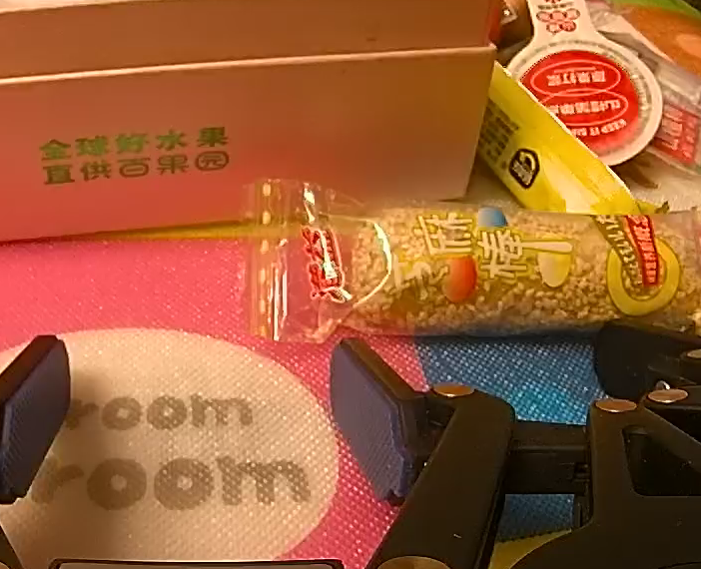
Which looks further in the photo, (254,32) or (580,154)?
(580,154)

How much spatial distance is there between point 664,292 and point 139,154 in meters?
0.139

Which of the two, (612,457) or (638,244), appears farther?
(638,244)

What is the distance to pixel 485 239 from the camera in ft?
0.583

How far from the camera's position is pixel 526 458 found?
0.106 metres

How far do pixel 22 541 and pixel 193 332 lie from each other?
0.068m

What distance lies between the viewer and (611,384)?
175 mm

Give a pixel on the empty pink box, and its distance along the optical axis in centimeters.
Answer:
(122,80), 16.6 centimeters

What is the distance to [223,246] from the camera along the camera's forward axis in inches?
7.96

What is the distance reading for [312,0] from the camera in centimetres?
16.9

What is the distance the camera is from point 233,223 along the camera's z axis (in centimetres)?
21.0

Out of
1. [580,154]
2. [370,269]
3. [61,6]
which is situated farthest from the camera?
[580,154]

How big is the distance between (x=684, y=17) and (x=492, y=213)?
1.031ft

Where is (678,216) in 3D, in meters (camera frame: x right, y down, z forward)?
(0.091, -0.016, 0.191)

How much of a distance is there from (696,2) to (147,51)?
245.5 cm

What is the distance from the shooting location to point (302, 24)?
172mm

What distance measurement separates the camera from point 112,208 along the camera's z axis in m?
0.191

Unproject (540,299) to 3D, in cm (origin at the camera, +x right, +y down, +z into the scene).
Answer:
(4.6, 0.5, 17.9)
